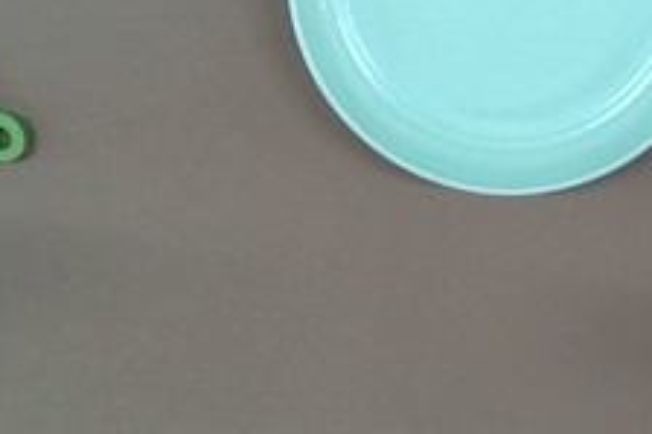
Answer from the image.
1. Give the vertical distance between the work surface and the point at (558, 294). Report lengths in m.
0.000
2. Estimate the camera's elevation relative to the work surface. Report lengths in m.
0.528
